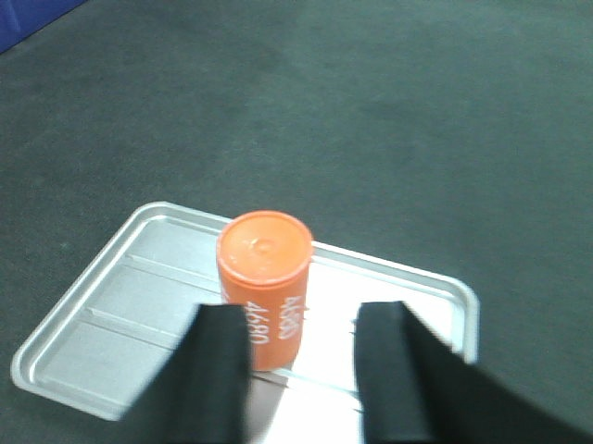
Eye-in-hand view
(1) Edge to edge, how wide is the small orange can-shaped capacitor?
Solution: 1.6 in, roughly.
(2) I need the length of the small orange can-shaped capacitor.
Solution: Roughly 3.4 in.
